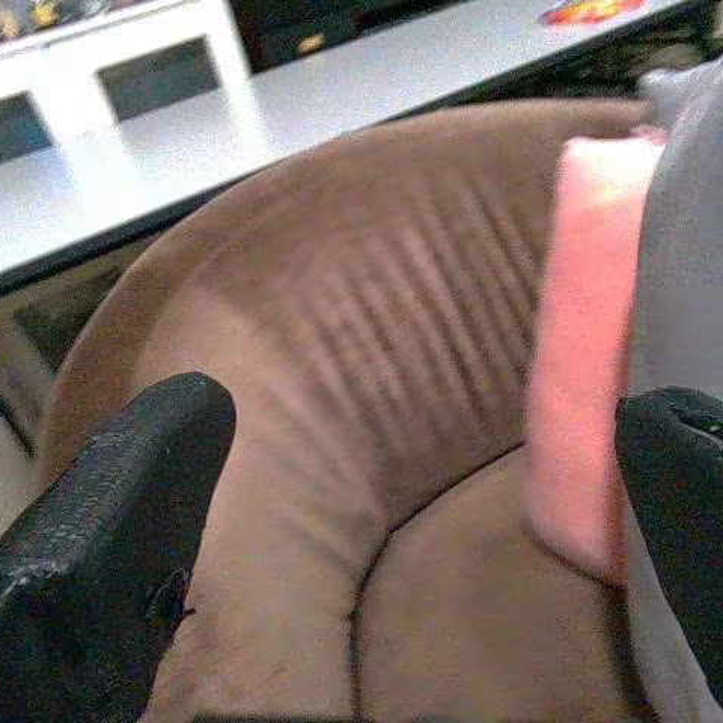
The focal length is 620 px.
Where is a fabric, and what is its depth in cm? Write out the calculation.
Pixel: (354, 286)
Edges: (141, 256), (481, 466)
Size in the image = √((481 − 141)² + (466 − 256)²) = 400 px
Actual size ≈ 40.7 cm
Depth = focal length × actual size / size in the image = 620 × 40.7 / 400 = 63.1 cm
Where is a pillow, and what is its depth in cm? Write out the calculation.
Pixel: (579, 372)
Edges: (568, 559), (605, 141)
Size in the image = √((605 − 568)² + (559 − 141)²) = 420 px
Actual size ≈ 34.5 cm
Depth = focal length × actual size / size in the image = 620 × 34.5 / 420 = 50.9 cm
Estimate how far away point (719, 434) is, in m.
0.079
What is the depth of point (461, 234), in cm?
63.2
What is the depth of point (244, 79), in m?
1.228
